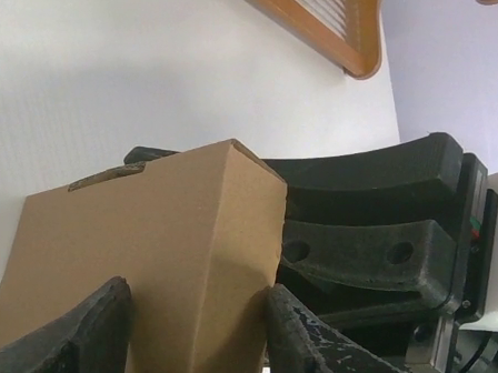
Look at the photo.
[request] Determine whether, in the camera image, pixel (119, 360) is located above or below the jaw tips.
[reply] below
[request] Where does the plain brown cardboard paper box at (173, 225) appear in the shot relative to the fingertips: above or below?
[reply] above
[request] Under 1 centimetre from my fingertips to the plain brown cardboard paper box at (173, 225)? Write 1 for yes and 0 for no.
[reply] 0
